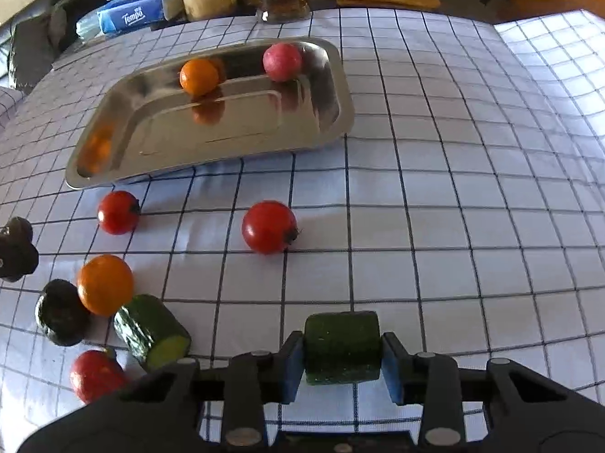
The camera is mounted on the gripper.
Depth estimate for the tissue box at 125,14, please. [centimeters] 38.3 cm, roughly.
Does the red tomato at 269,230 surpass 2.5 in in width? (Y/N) N.
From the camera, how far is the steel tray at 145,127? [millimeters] The camera is 285 mm from the steel tray at 145,127.
